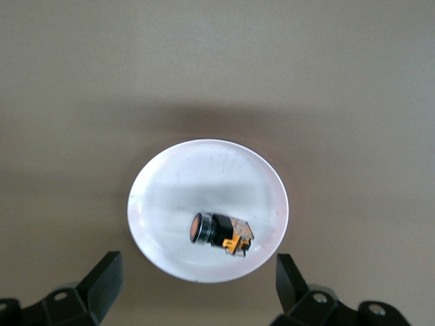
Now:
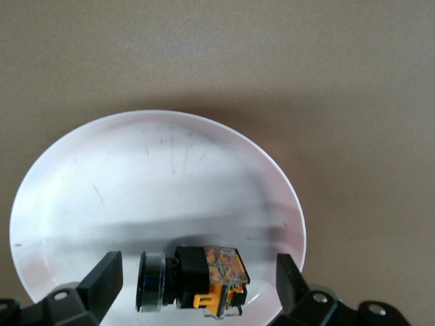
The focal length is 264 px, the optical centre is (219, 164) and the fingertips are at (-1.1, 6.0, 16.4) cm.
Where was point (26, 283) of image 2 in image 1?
[130, 219]
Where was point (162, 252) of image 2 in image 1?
[208, 215]
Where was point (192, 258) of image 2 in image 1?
[224, 221]
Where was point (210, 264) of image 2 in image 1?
[233, 226]
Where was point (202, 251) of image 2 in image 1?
[229, 219]
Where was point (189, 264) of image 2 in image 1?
[223, 224]
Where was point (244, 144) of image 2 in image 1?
[265, 166]
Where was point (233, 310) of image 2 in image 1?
[241, 252]
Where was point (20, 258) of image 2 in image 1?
[131, 204]
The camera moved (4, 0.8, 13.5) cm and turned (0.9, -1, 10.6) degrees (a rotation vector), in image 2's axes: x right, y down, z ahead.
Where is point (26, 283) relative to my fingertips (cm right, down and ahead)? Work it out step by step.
In image 1: (130, 219)
Lens distortion: small
Corrected for the turn = (130, 219) rotated by (-0.9, 1, -10.6) degrees = (147, 238)
Disparity in x = 147 − 26 = 121 px
Pixels from centre = 147 − 219 = -72 px
Depth = (focal length × move right − pixels from centre × move ahead) / disparity = (264 × 4 − (-72) × 13.5) / 121 = (1056 − (-972)) / 121 = 2028 / 121 = 16.8 cm
Right of the camera ≈ -12.4 cm
Down from the camera ≈ 7.7 cm
Offset = (right, down, depth) − fingertips = (-12.4, 7.7, 16.8) − (-1.1, 6.0, 16.4) = (-11.3, 1.7, 0.4) cm
Between the fingers? no
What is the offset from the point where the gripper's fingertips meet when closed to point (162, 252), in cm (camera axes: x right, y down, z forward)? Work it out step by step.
In image 1: (208, 215)
Lens distortion: small
Corrected for the turn = (208, 215) rotated by (-0.9, 1, -10.6) degrees = (223, 220)
Disparity in x = 223 − 162 = 61 px
Pixels from centre = 223 − 219 = 4 px
Depth = (focal length × move right − pixels from centre × move ahead) / disparity = (264 × 4 − 4 × 13.5) / 61 = (1056 − 54) / 61 = 1002 / 61 = 16.4 cm
Right of the camera = (x − centre x) × depth / focal length = (162 − 219) × 16.4 / 264 = -3.5 cm
Down from the camera = (y − centre y) × depth / focal length = (252 − 164) × 16.4 / 264 = 5.5 cm
Offset = (right, down, depth) − fingertips = (-3.5, 5.5, 16.4) − (-1.1, 6.0, 16.4) = (-2.4, -0.5, 0.0) cm
Between the fingers? maybe
